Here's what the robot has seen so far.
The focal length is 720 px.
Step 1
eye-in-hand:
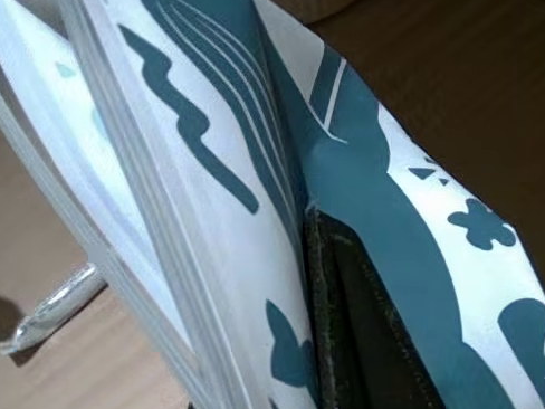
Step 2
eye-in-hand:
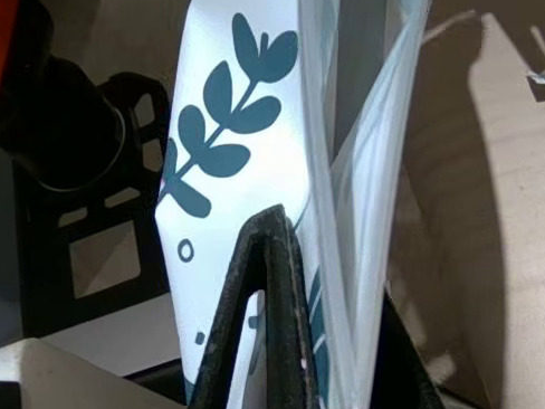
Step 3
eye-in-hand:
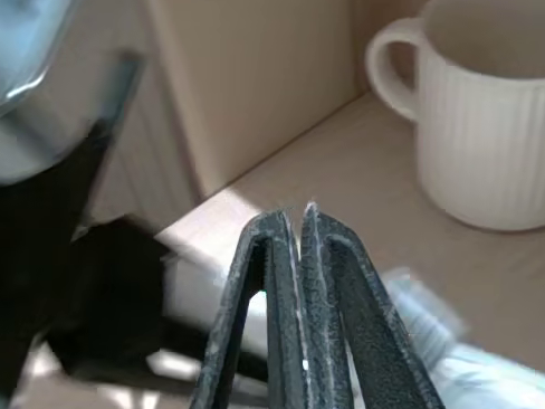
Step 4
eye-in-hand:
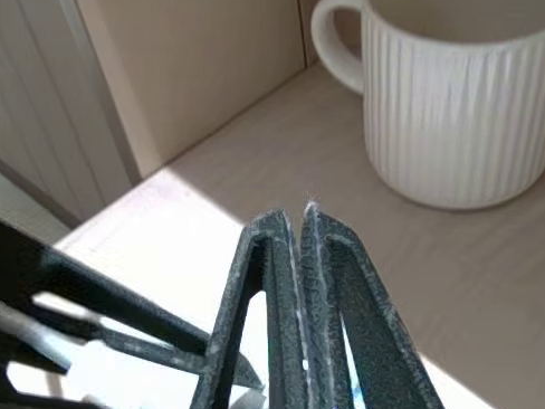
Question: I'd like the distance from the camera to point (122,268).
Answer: 34.8 centimetres.

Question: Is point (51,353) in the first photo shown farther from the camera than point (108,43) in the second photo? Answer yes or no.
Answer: No.

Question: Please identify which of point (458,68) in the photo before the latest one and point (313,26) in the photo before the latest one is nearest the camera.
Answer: Point (458,68) in the photo before the latest one.

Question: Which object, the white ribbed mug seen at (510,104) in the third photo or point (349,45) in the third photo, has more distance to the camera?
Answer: Point (349,45) in the third photo.

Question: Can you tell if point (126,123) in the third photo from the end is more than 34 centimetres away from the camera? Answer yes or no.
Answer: Yes.

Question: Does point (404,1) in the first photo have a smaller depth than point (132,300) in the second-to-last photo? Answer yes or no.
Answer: No.

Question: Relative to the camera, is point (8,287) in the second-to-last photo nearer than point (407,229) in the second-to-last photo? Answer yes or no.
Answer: Yes.

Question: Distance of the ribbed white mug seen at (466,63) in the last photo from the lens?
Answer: 28.4 centimetres.

